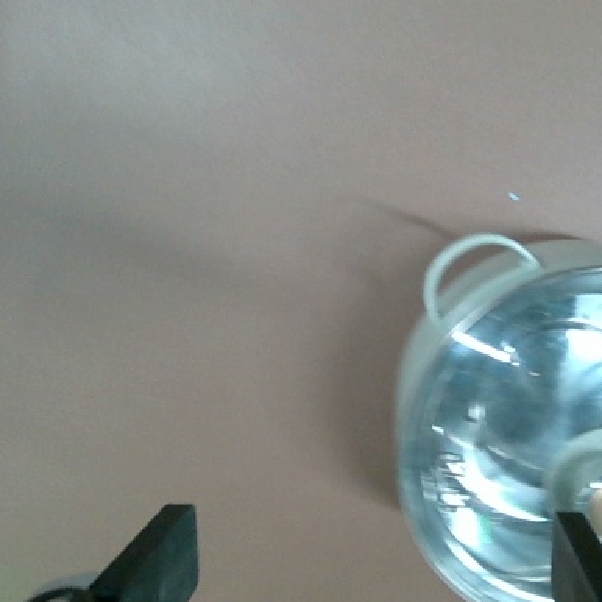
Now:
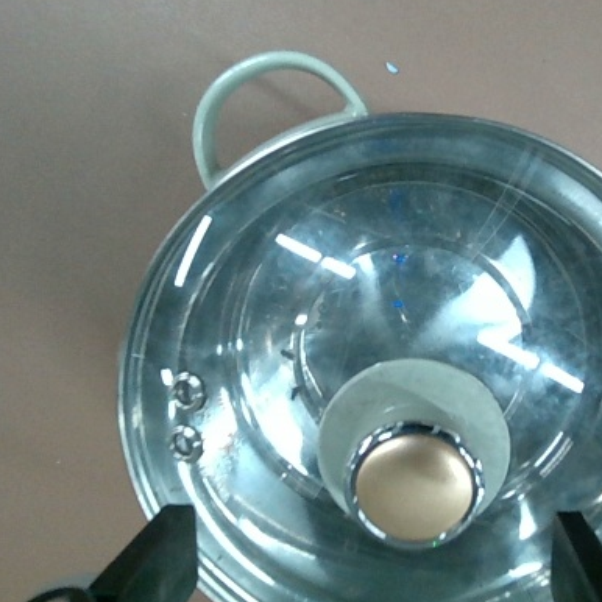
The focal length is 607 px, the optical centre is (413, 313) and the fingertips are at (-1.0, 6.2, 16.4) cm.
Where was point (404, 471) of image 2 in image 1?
out of view
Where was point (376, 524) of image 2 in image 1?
out of view
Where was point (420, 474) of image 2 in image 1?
out of view
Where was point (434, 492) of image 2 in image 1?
out of view
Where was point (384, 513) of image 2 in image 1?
out of view
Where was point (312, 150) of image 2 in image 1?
[508, 298]
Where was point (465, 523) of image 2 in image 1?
out of view
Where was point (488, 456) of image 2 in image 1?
out of view
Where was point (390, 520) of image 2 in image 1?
out of view
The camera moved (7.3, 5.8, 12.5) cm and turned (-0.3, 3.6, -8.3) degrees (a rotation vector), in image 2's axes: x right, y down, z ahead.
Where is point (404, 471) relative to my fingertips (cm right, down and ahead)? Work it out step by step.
Same point in image 1: out of view, so can't triangulate
Estimated depth ≈ 18.6 cm
Right of the camera = (x - centre x) × depth / focal length = (404 - 413) × 18.6 / 607 = -0.3 cm
Down from the camera = (y - centre y) × depth / focal length = (471 - 313) × 18.6 / 607 = 4.8 cm
From the fingertips = (right, down, depth) - fingertips = (-0.3, 4.8, 18.6) - (-1.0, 6.2, 16.4) = (0.7, -1.4, 2.2) cm
Would closing now pinch that exact spot? no
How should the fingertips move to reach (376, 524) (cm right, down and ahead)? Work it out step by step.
Same point in image 1: out of view, so can't triangulate
Estimated depth ≈ 19.0 cm
Right of the camera = (x - centre x) × depth / focal length = (376 - 413) × 19.0 / 607 = -1.2 cm
Down from the camera = (y - centre y) × depth / focal length = (524 - 313) × 19.0 / 607 = 6.6 cm
From the fingertips = (right, down, depth) - fingertips = (-1.2, 6.6, 19.0) - (-1.0, 6.2, 16.4) = (-0.2, 0.4, 2.6) cm
Would closing now pinch that exact spot? no
